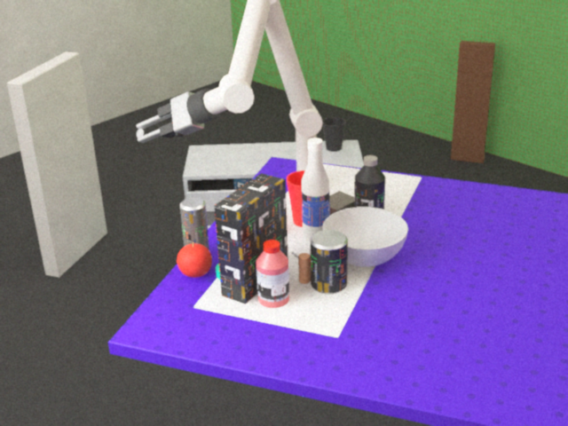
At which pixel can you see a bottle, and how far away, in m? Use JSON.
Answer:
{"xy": [369, 185], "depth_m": 1.784}

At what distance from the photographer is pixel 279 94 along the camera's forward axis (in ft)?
16.717

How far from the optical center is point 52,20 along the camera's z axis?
4332 millimetres

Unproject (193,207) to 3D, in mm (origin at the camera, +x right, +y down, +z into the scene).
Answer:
(-185, -12, 1654)

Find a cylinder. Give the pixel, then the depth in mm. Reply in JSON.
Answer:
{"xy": [304, 268], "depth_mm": 1616}

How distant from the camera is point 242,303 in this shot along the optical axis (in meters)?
1.578

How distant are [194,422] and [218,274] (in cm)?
104.6

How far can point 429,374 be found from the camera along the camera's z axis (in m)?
1.379

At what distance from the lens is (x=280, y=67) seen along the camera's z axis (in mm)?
1823

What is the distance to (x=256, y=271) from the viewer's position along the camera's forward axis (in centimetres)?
155.2

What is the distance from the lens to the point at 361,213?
1.765m

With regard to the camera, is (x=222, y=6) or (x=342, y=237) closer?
(x=342, y=237)

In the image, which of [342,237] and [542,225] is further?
[542,225]

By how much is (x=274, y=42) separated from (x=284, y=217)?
42.3 centimetres

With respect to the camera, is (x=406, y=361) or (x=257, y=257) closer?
(x=406, y=361)

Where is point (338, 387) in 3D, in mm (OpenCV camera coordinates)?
(92, 294, 1358)

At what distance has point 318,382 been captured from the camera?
136.9 cm

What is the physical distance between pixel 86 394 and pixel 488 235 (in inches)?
59.85

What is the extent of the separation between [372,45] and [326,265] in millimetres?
3162
